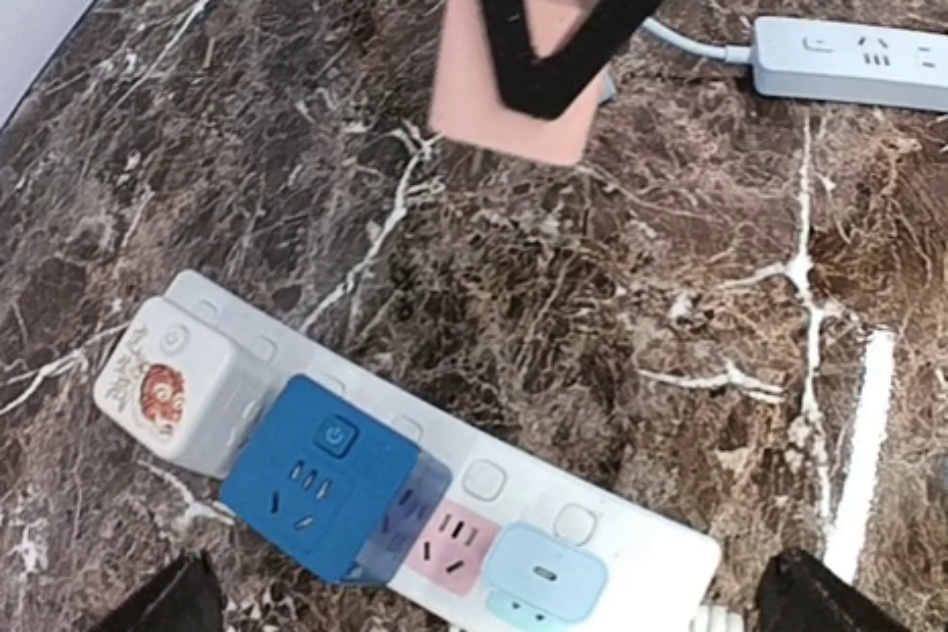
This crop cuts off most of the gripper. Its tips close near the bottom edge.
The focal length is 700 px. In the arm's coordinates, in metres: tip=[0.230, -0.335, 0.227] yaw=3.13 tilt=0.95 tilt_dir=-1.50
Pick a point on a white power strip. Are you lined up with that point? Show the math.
White power strip: pixel (806, 60)
Spot straight below the gripper: (548, 602)
Gap right in the picture ≈ 0.161 m
Gap up in the picture ≈ 0.267 m
Picture right, in the arm's axes = (cos(yaw), sin(yaw)) = (cos(3.13), sin(3.13)) = (-1.000, 0.012)
Picture up, in the arm's axes = (-sin(yaw), cos(yaw)) = (-0.012, -1.000)
Move = gap right × picture right + gap up × picture up = 0.161 × (-1.000, 0.012) + 0.267 × (-0.012, -1.000) = (-0.164, -0.265) m
Goal = tip + move = (0.230, -0.335) + (-0.164, -0.265) = (0.066, -0.600) m
Distance to move = √((-0.164)² + (-0.265)²) = 0.312 m
Lined up (within 0.02 m)? 0.312 ≥ 0.02, so no
